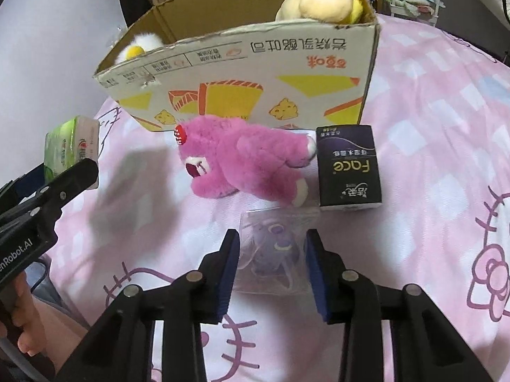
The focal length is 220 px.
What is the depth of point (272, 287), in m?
0.142
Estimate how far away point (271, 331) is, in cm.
13.8
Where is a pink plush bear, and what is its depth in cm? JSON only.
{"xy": [226, 155], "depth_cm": 15.3}
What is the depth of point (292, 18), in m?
0.108
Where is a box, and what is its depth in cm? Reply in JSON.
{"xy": [347, 163], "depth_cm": 15.0}
